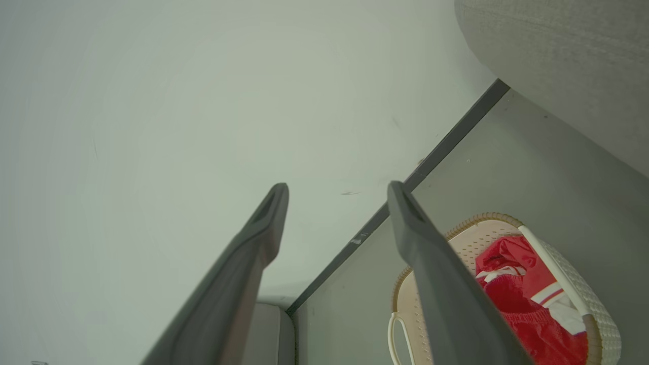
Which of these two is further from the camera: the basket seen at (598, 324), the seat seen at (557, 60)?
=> the basket
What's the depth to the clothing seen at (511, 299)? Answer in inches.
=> 13.4 inches
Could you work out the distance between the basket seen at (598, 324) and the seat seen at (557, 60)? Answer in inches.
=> 9.8 inches
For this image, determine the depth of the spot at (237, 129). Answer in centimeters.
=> 57.7 centimeters
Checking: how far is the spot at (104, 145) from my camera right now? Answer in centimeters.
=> 57.9 centimeters
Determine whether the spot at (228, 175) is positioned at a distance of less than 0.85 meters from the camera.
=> yes
